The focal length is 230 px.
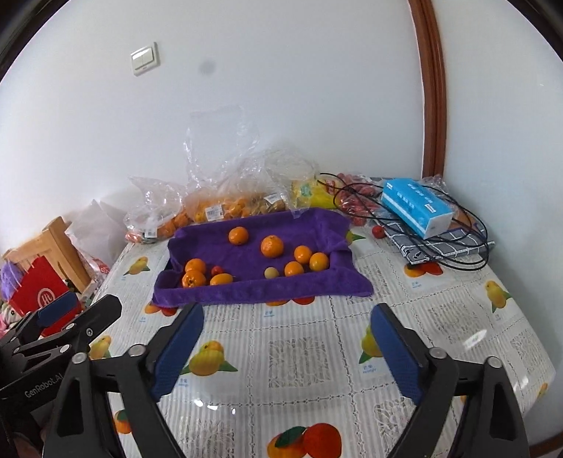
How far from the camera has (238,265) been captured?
1.403 ft

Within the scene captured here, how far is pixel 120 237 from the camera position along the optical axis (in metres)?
0.624

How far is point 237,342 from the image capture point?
293mm

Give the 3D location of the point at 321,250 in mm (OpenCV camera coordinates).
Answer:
(74, 38, 409)

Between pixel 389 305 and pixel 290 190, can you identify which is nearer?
pixel 389 305

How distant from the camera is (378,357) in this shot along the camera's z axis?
0.235 m

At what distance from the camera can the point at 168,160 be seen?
0.605m

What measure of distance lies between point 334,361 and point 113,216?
2.838 feet

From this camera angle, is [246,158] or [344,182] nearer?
[246,158]

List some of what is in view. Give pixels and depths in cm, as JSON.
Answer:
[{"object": "fruit-print tablecloth", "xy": [302, 360], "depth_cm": 25.6}, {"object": "rumpled purple towel", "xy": [261, 286], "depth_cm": 34.1}]

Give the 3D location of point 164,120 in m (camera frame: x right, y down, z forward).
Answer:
(-0.334, -0.316, 0.536)

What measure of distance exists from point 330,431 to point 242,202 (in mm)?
515

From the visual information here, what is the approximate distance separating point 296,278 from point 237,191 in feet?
0.924

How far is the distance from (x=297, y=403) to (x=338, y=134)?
617 millimetres

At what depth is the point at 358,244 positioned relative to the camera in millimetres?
426

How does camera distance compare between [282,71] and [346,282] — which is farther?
[282,71]

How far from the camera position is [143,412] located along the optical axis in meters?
0.040

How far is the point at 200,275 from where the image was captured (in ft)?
1.220
